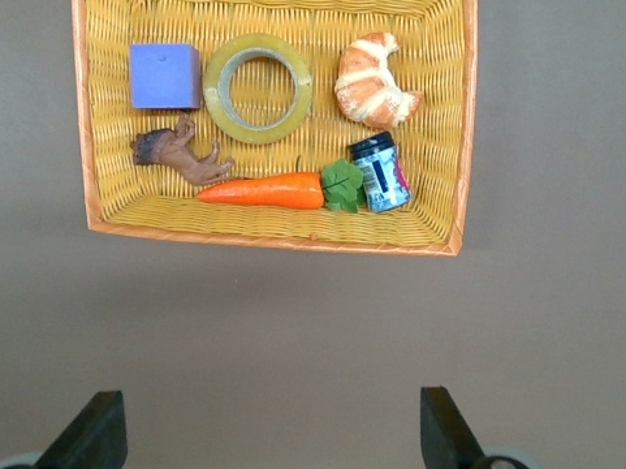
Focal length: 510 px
(1) How far must the end effector move forward until its tips are level with the brown toy animal seen at (162, 146) (meters)? A rough figure will do.
Solution: In the gripper's forward direction, the gap from the tips to the brown toy animal seen at (162, 146) measures 0.39 meters.
(2) In which lateral direction, left or right, does the purple cube sit relative to the gripper?
Solution: In the photo, the purple cube is found to the left of the gripper.
(3) Quick one: fingertip distance to the tape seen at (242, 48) (meters)? A rough figure will do.
Solution: Right now, the tape is 0.41 meters from the gripper tips.
(4) What's the lateral misalignment of the brown toy animal seen at (162, 146) relative to the jaws (meters)? A rough figure will do.
Solution: Relative to the jaws, the side-to-side position of the brown toy animal seen at (162, 146) is 0.14 meters to the left.
